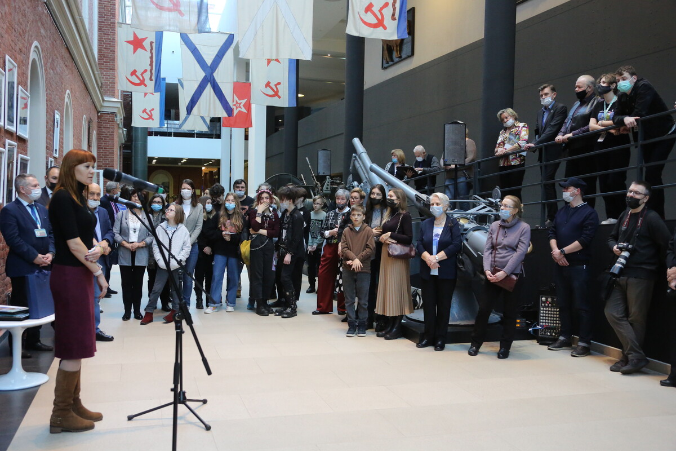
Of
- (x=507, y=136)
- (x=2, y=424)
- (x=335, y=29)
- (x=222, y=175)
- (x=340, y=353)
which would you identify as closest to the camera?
(x=2, y=424)

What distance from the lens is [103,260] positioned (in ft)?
26.0

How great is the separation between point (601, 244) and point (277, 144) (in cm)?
2551

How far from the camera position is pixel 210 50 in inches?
506

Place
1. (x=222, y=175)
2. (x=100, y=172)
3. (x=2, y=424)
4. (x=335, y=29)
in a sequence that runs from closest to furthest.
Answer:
1. (x=2, y=424)
2. (x=100, y=172)
3. (x=335, y=29)
4. (x=222, y=175)

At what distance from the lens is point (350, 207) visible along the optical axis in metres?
8.34

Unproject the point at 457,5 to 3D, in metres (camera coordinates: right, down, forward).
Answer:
(2.75, -5.03, 13.61)

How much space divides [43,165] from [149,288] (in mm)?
2798

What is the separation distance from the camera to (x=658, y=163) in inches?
227

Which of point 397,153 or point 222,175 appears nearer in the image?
point 397,153

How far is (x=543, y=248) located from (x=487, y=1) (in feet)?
14.9

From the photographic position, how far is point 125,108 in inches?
1387

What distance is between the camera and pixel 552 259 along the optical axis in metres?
7.18

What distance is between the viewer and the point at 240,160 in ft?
78.7

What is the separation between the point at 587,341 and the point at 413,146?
34.0ft

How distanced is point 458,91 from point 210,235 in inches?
301

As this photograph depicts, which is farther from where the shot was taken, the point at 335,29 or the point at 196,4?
the point at 335,29

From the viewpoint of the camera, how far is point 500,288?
641 centimetres

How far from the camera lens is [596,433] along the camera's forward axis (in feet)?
13.4

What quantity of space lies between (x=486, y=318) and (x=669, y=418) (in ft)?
7.20

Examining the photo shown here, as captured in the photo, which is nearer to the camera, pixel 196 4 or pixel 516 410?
pixel 516 410

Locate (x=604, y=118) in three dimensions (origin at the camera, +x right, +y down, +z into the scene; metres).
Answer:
(3.04, -1.22, 6.78)

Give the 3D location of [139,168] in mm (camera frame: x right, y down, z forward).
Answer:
(-11331, -3231, 33844)
